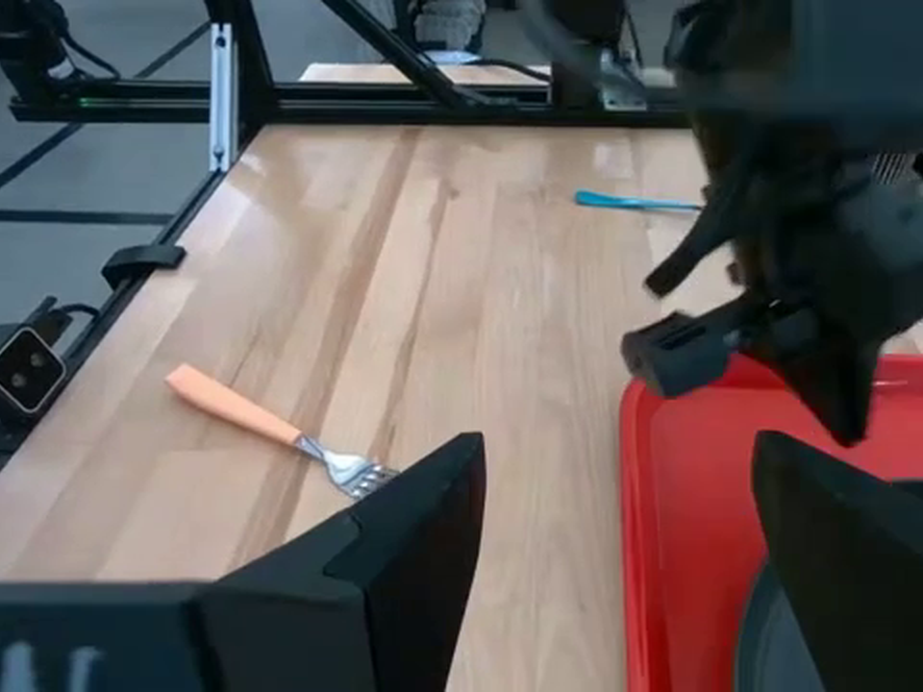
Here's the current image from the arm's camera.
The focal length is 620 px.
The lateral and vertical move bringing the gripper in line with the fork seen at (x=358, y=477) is 12.4 centimeters left and 14.0 centimeters down.
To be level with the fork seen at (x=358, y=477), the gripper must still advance 21.2 centimeters.
